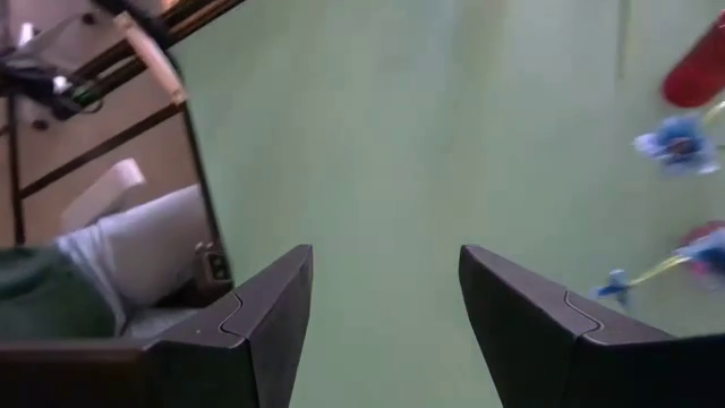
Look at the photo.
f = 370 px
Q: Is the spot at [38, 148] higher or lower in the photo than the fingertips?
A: Higher.
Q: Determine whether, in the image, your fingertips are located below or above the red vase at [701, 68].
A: Below.
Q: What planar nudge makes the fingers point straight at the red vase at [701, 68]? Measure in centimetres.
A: Right: 31.6 cm, then up: 5.2 cm.
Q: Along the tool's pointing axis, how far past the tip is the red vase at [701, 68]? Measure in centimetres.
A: ~27.6 cm.
